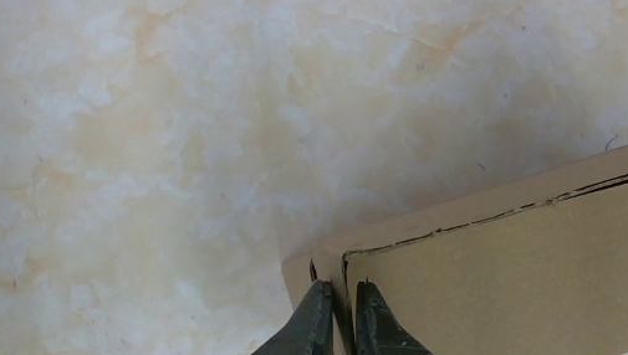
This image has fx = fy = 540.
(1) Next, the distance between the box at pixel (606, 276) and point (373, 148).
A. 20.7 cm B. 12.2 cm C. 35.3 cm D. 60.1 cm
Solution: A. 20.7 cm
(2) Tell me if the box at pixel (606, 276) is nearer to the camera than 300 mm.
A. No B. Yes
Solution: B. Yes
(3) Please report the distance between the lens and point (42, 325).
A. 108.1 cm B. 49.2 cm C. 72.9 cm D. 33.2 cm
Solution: D. 33.2 cm
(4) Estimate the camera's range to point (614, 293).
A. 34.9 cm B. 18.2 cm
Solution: B. 18.2 cm
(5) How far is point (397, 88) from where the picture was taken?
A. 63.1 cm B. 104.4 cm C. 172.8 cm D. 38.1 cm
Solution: D. 38.1 cm
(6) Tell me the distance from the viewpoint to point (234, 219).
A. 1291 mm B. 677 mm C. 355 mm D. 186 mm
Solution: C. 355 mm
